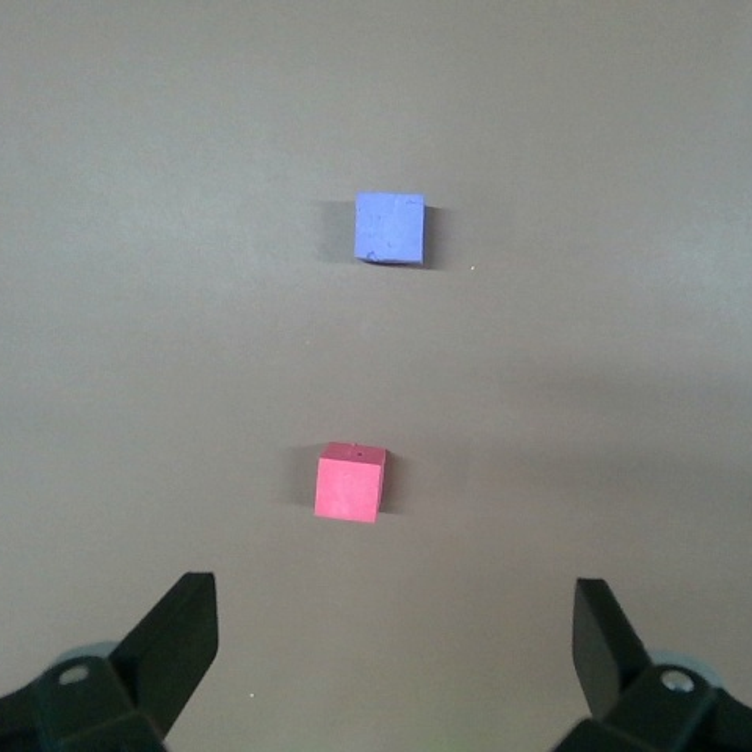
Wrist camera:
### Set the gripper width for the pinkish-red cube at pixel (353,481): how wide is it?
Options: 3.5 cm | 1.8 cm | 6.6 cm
6.6 cm

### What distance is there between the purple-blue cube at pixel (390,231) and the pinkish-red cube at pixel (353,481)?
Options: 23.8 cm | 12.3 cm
23.8 cm

